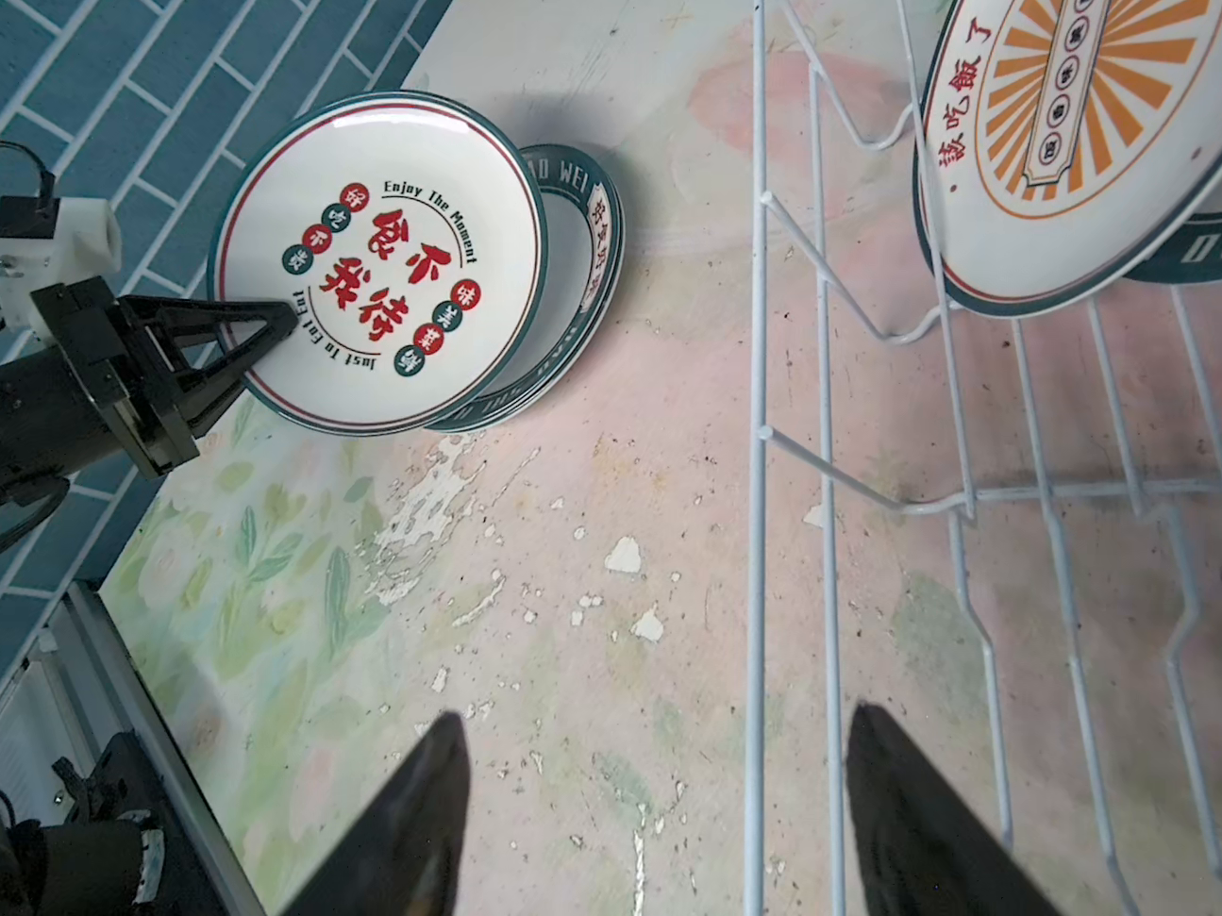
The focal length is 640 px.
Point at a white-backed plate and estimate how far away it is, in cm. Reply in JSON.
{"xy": [385, 219], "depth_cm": 37.9}
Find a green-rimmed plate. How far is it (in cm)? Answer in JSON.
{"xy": [587, 226], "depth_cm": 41.6}
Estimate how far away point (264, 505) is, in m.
0.494
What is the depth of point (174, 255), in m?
0.594
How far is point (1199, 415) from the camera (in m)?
0.235
